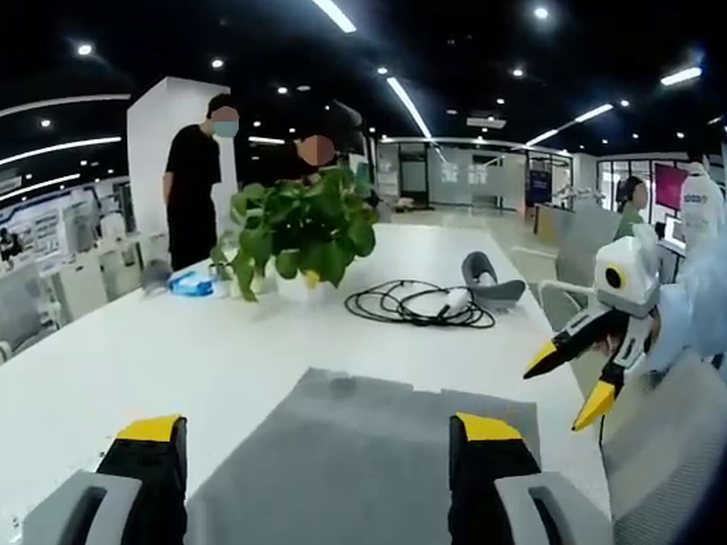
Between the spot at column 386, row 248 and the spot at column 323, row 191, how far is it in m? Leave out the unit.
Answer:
0.577
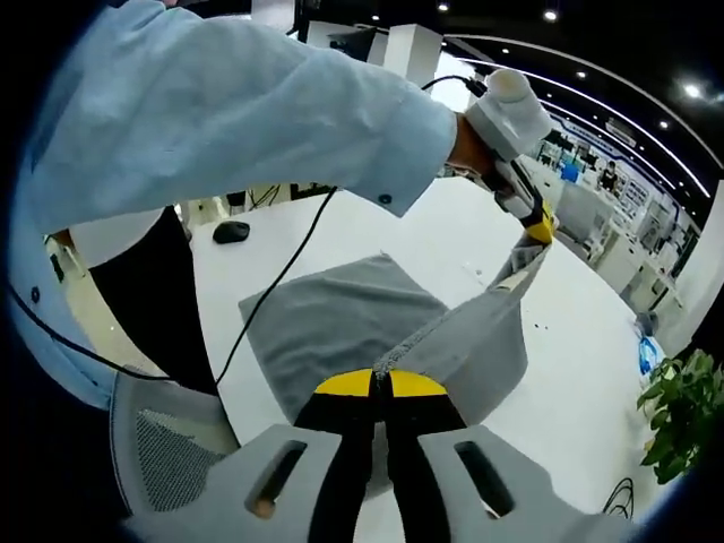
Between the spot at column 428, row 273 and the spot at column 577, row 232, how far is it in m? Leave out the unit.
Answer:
2.215
